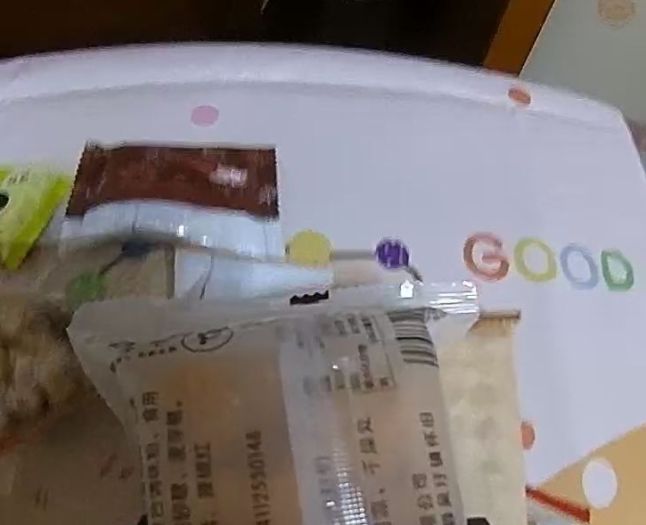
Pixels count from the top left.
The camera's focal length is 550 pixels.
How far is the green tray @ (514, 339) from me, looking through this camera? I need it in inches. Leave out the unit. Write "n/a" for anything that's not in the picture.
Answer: n/a
From the camera's point of view, is the barcode @ (416, 340) more than 7 inches away? Write 1 for yes and 0 for no. Write "n/a" for anything that's not in the picture.
Answer: 0
